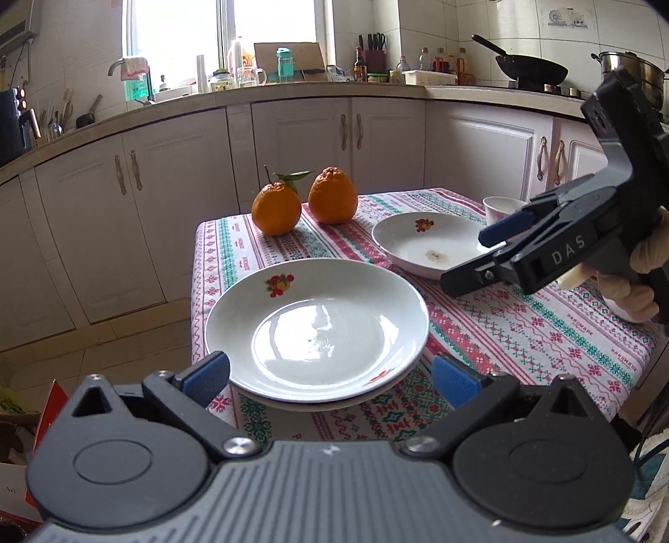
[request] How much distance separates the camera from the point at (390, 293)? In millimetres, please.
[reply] 285 millimetres
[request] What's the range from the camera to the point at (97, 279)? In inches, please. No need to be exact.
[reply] 37 inches
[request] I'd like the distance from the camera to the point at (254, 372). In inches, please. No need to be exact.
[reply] 9 inches
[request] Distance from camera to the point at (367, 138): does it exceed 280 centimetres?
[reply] no
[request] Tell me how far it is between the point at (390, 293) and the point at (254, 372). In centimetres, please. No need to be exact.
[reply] 14 centimetres
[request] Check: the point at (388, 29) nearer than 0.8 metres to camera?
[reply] no
